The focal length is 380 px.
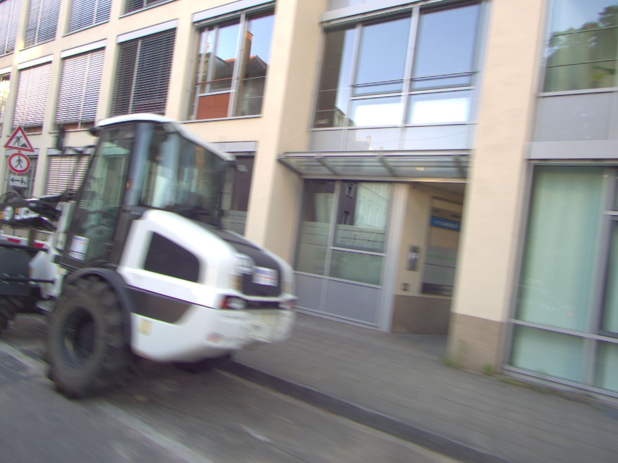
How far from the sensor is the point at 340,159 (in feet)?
26.7

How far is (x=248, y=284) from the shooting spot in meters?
3.21

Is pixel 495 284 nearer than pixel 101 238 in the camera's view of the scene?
No

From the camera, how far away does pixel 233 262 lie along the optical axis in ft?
9.96

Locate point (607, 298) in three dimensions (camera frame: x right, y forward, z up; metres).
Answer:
(3.95, 5.26, -0.87)

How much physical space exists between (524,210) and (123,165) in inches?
213

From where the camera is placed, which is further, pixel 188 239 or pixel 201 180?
pixel 201 180

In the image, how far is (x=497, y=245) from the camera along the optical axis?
572cm

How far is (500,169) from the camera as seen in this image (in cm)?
579

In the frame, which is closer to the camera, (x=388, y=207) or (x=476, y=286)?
(x=476, y=286)

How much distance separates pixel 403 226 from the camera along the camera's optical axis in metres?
7.65

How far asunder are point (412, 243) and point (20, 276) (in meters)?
6.42

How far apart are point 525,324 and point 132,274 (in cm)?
532

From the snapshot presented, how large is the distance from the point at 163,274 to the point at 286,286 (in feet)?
3.96

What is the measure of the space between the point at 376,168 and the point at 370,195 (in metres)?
0.54

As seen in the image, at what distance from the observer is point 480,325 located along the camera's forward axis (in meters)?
5.70

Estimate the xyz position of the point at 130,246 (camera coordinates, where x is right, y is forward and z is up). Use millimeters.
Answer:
(-1567, 3269, -126)

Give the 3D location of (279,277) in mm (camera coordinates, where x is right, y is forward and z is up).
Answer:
(-291, 3744, -434)

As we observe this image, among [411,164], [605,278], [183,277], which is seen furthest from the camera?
[411,164]

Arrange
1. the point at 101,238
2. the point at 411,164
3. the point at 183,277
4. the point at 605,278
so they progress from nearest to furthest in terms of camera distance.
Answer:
1. the point at 183,277
2. the point at 101,238
3. the point at 605,278
4. the point at 411,164

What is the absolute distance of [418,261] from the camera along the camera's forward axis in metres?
7.74

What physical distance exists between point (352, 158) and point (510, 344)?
13.2ft

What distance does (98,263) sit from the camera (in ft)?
11.0
